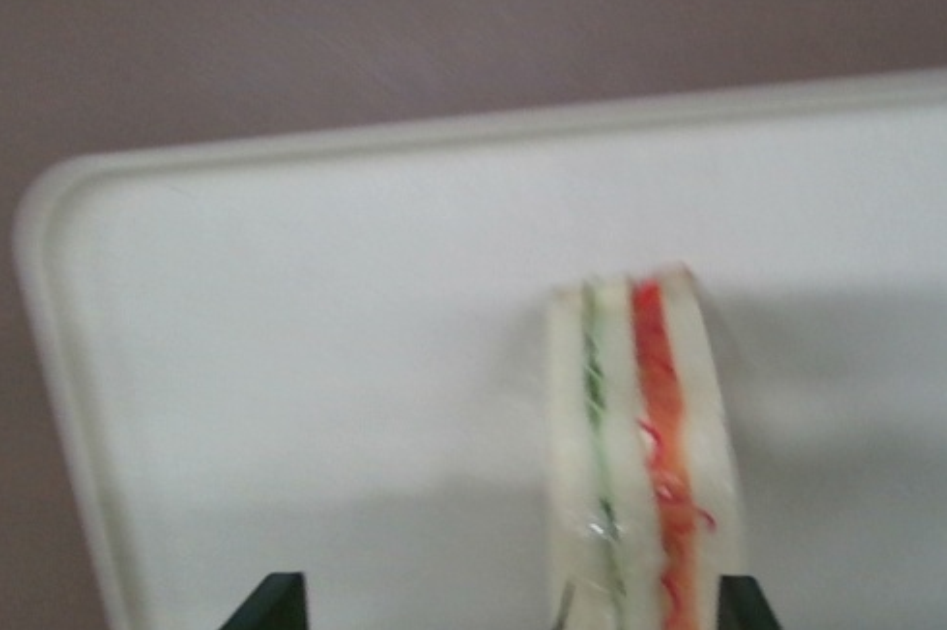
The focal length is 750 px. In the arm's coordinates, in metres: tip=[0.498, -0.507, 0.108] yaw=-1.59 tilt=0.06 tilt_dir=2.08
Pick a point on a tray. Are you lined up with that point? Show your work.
Tray: pixel (298, 379)
Going straight down, the gripper lands at: (538, 501)
Offset right in the picture ≈ -0.089 m
Offset up in the picture ≈ 0.022 m
Picture right, in the arm's axes = (cos(yaw), sin(yaw)) = (cos(-1.59), sin(-1.59)) = (-0.019, -1.000)
Picture up, in the arm's axes = (-sin(yaw), cos(yaw)) = (1.000, -0.019)
Move = offset right · picture right + offset up · picture up = -0.089 · (-0.019, -1.000) + 0.022 · (1.000, -0.019) = (0.024, 0.089) m
Target = tip + move = (0.498, -0.507) + (0.024, 0.089) = (0.522, -0.418) m
Distance to move = √(0.024² + 0.089²) = 0.092 m
Lined up (within 0.02 m)? 0.092 ≥ 0.02, so no
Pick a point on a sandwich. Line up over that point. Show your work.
Sandwich: pixel (640, 536)
Going straight down, the gripper lands at: (538, 501)
Offset right in the picture ≈ 0.028 m
Offset up in the picture ≈ -0.004 m
Picture right, in the arm's axes = (cos(yaw), sin(yaw)) = (cos(-1.59), sin(-1.59)) = (-0.019, -1.000)
Picture up, in the arm's axes = (-sin(yaw), cos(yaw)) = (1.000, -0.019)
Move = offset right · picture right + offset up · picture up = 0.028 · (-0.019, -1.000) + (-0.004) · (1.000, -0.019) = (-0.005, -0.028) m
Target = tip + move = (0.498, -0.507) + (-0.005, -0.028) = (0.493, -0.535) m
Distance to move = √((-0.005)² + (-0.028)²) = 0.028 m
Lined up already (within 0.02 m)? 0.028 ≥ 0.02, so no
